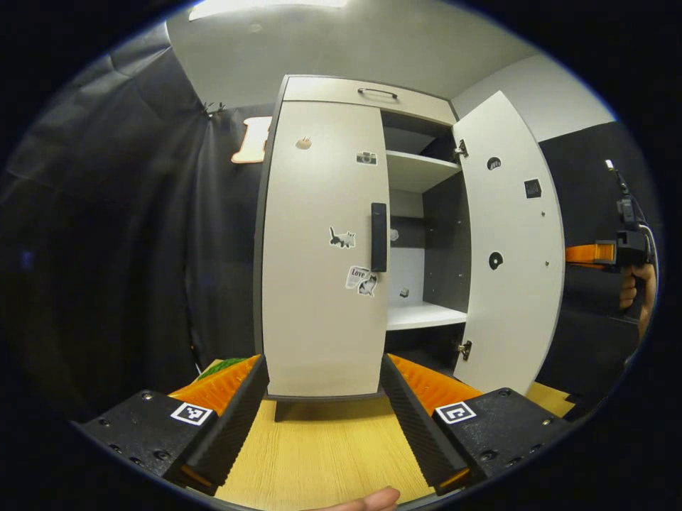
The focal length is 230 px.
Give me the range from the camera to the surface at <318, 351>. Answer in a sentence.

It's 421 mm away.

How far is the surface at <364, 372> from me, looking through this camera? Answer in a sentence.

The camera is 440 mm from the surface at <364, 372>.

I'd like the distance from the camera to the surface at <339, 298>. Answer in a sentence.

I'd say 427 mm.

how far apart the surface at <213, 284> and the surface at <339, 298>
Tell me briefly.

Best guess: 600 mm.

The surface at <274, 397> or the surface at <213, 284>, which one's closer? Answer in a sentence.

The surface at <274, 397> is nearer the lens.

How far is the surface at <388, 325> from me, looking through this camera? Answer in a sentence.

It's about 466 mm away.

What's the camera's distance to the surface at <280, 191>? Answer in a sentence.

The camera is 412 mm from the surface at <280, 191>.

